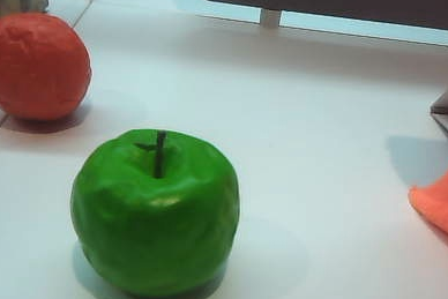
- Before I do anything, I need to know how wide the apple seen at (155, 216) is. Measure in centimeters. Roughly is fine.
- The apple seen at (155, 216): about 8 centimeters.
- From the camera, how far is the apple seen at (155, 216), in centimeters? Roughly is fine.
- Its depth is about 22 centimeters.
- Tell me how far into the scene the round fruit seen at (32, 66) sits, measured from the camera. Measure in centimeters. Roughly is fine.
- Its depth is about 34 centimeters.
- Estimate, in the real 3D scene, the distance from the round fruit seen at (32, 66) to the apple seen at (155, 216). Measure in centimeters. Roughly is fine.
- approx 18 centimeters
